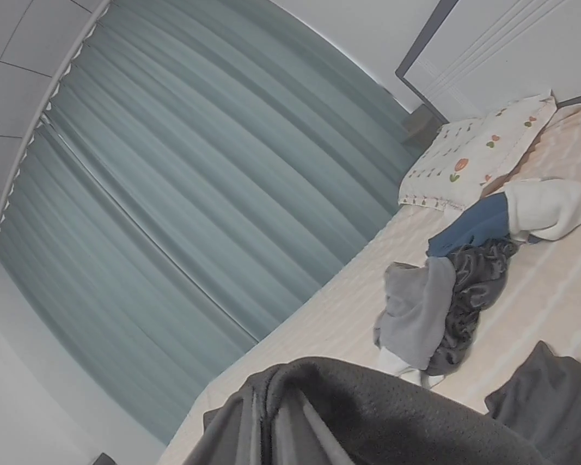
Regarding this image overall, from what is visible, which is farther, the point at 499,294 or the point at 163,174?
the point at 163,174

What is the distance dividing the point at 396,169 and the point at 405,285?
4.194 feet

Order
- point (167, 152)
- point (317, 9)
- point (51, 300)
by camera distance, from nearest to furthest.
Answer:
point (317, 9), point (167, 152), point (51, 300)

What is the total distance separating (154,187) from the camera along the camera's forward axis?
1748 millimetres

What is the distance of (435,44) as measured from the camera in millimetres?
822

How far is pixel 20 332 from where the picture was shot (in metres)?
1.82

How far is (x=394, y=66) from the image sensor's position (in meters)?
1.22

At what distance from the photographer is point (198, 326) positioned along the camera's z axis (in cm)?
187.7

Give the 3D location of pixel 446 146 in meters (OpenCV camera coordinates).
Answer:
(0.626, -0.343, 1.044)

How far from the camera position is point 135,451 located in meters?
1.91

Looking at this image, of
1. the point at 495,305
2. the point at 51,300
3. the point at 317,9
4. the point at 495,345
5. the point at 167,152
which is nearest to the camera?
the point at 495,345

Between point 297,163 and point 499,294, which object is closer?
point 499,294

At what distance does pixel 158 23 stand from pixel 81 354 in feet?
9.41

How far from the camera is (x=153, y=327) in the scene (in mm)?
1927

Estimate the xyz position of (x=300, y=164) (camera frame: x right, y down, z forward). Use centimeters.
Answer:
(6.1, -39.9, 164.2)

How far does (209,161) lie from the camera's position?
5.533ft

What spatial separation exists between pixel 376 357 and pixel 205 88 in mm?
1725

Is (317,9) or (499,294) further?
(317,9)

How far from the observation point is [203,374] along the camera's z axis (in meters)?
1.94

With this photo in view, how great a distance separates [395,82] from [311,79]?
486 mm

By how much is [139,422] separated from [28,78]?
124.15 inches

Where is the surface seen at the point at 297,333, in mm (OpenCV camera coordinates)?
(32, 416, 1130)

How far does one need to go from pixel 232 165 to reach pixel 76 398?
8.052 feet
